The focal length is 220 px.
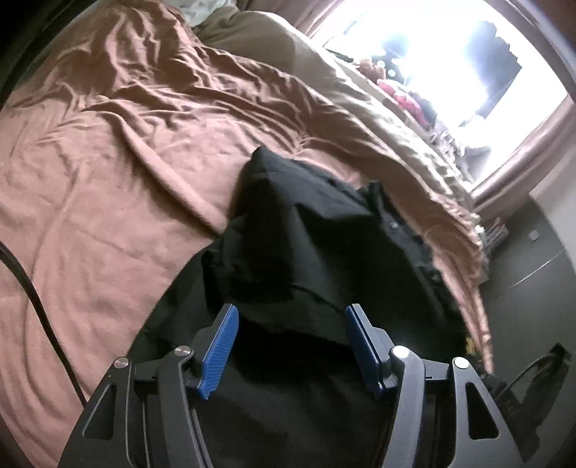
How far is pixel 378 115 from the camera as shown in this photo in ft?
2.223

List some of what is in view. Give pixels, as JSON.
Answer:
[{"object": "black cable", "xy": [37, 304]}, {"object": "bright window", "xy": [450, 72]}, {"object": "cloth", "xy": [323, 252]}, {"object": "sleeve", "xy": [288, 223]}]

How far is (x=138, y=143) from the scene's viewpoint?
0.217 metres

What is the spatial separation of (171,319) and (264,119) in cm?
41.7

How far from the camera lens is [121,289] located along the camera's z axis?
0.471ft

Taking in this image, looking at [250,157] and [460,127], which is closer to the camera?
[250,157]

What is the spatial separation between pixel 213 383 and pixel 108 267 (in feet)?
0.501

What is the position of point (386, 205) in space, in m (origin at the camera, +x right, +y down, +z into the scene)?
(0.209, -0.094, 0.439)

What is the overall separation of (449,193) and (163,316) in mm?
1003

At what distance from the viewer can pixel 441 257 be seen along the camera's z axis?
0.540 meters

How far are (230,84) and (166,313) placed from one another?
1.672 feet

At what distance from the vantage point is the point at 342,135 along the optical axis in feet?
1.605

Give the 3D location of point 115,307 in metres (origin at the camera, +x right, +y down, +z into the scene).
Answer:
(-0.141, 0.048, 0.133)

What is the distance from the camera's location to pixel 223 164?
0.290 metres

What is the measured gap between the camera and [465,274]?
56.4 cm

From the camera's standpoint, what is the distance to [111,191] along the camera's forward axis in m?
0.176

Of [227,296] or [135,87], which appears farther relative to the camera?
[135,87]

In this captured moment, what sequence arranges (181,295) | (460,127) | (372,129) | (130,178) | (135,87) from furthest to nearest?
(460,127) > (372,129) > (135,87) > (130,178) > (181,295)
